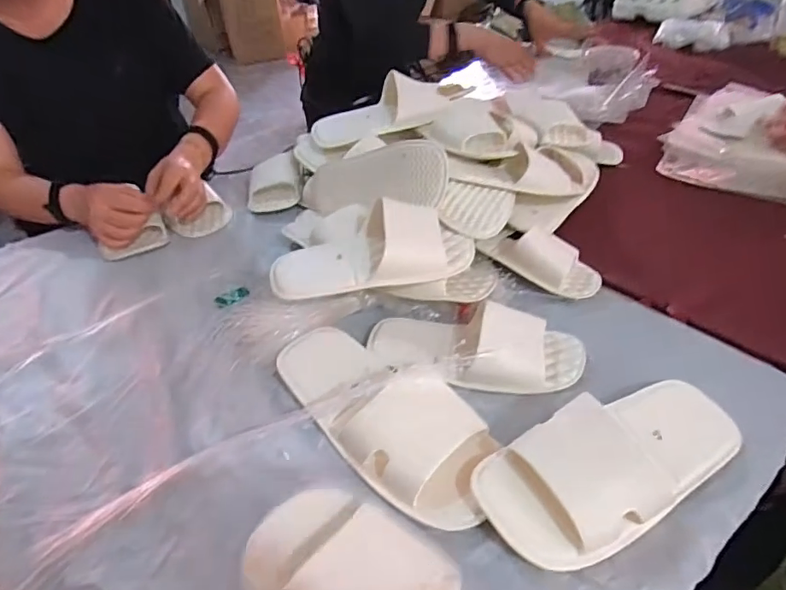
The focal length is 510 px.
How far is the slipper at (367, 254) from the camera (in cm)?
60.7
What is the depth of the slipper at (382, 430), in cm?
50.3
